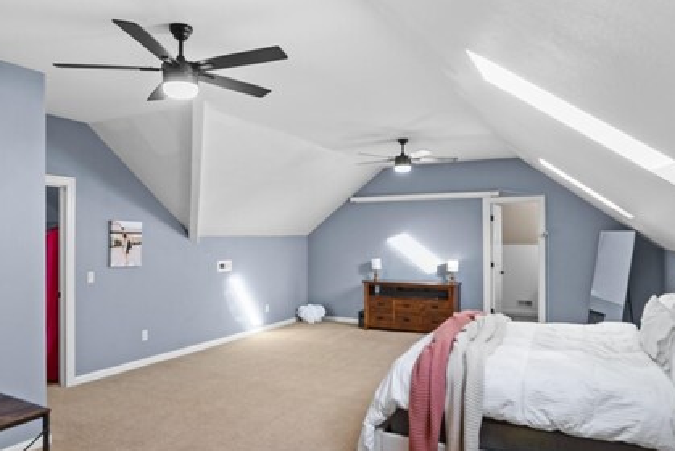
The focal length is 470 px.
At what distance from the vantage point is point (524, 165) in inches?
268

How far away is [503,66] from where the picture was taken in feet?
7.07

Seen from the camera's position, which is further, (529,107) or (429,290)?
(429,290)

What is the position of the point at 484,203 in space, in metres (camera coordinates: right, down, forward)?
(2.14, -0.31, 6.89)

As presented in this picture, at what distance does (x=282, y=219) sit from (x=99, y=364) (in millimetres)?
3212

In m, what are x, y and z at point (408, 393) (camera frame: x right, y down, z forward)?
(0.45, 1.08, 2.98)

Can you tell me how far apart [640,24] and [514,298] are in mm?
7965

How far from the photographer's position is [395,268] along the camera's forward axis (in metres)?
7.55

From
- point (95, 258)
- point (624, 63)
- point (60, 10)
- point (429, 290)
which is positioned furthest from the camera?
point (429, 290)

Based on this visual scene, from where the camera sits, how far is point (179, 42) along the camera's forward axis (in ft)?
8.73

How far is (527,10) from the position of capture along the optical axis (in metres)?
1.39

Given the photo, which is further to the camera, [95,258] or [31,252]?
[95,258]

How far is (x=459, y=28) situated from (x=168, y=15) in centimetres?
156

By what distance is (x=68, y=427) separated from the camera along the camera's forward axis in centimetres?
355

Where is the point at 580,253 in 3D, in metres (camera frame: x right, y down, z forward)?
(3.26, 0.38, 6.31)

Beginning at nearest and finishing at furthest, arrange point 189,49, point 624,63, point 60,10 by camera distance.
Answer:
point 624,63
point 60,10
point 189,49

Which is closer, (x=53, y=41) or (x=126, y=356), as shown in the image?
(x=53, y=41)

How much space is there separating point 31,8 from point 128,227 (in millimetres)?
2940

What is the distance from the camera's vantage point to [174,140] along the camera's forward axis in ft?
15.2

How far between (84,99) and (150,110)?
0.56 meters

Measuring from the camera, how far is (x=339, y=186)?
718cm

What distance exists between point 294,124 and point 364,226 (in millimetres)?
3230

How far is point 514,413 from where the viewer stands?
8.85 ft
